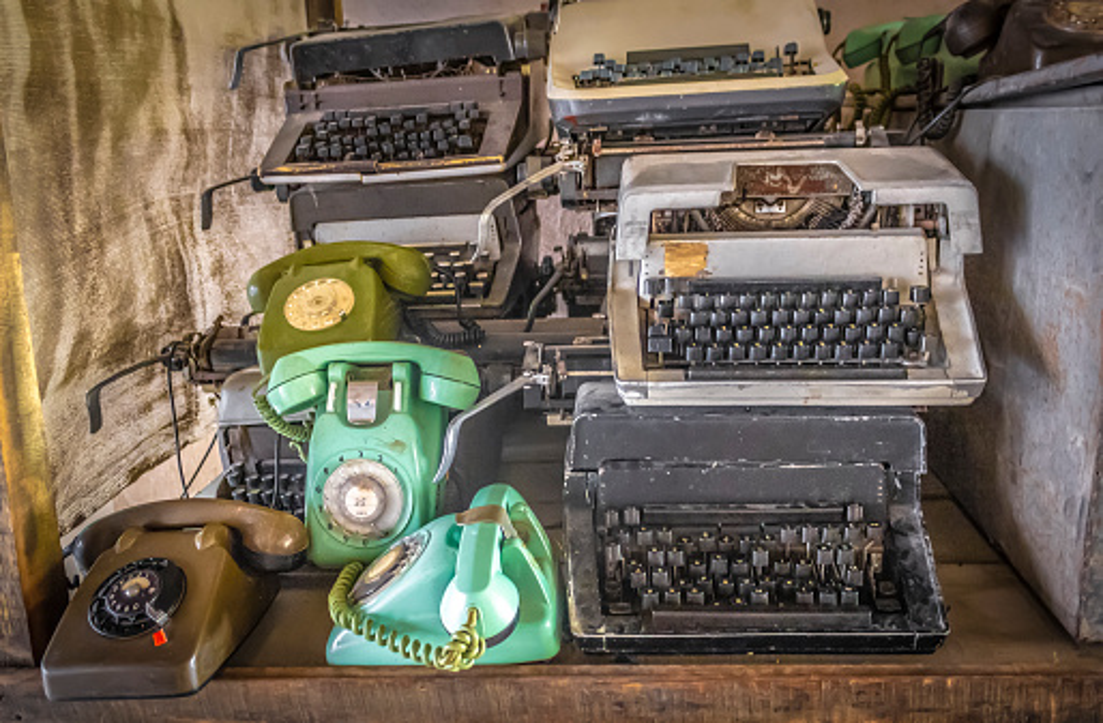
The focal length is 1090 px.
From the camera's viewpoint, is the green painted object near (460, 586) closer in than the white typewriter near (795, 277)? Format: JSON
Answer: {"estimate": true}
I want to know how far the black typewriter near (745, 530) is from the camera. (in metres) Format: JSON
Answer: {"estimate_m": 1.039}
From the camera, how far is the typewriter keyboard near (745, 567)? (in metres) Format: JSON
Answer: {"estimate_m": 0.998}
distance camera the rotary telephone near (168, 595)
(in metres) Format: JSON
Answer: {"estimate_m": 0.948}
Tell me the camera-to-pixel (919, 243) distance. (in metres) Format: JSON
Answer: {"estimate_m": 1.077}
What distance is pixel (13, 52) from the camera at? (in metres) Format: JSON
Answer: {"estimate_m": 1.298}
